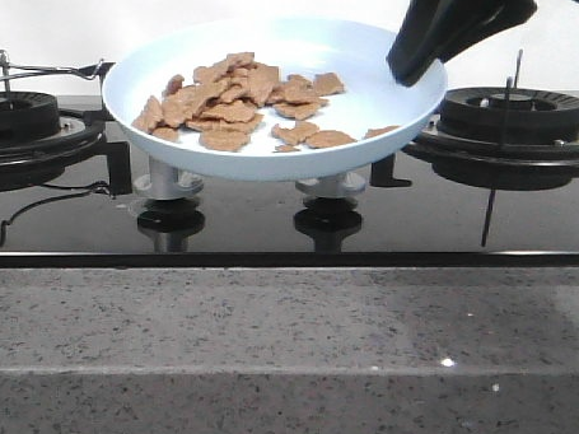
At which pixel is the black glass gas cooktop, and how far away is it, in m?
(510, 175), 0.448 m
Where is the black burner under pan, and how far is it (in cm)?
(29, 113), 49.3 cm
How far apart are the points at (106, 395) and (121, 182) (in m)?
0.359
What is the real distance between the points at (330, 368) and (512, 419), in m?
0.074
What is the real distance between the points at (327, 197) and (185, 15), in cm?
49.4
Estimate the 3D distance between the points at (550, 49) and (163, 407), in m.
0.732
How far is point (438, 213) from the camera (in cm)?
50.1
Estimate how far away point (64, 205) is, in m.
0.844
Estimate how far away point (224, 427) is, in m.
0.242
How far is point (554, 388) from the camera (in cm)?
23.3
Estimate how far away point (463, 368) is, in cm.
23.2
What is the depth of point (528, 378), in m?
0.231
